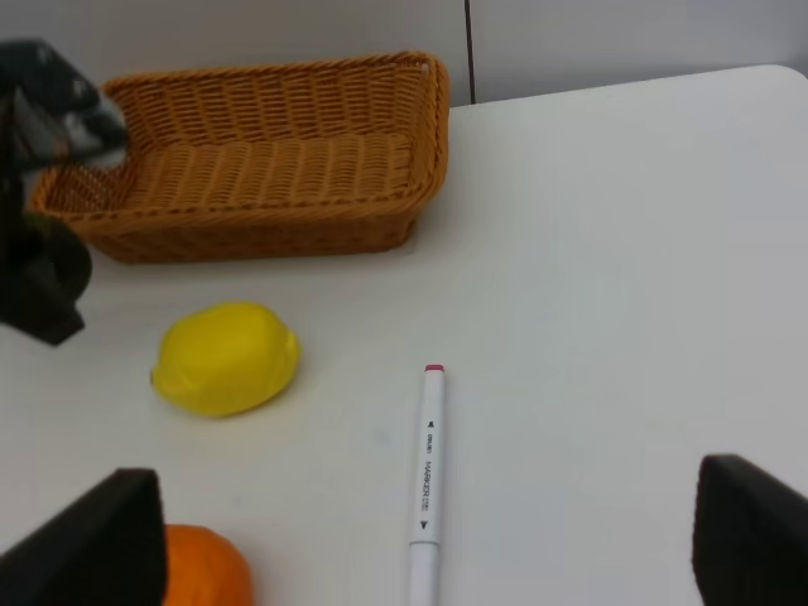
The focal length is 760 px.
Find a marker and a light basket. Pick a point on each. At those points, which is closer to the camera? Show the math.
Marker: at (428, 474), depth ≈ 41.5 cm
Light basket: at (254, 221), depth ≈ 50.5 cm
Depths: 41.5 < 50.5
Answer: marker
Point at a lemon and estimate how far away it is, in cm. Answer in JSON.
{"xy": [229, 357], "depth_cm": 43.5}
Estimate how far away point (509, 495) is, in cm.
41.3
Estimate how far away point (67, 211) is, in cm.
57.3
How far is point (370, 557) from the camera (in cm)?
40.0
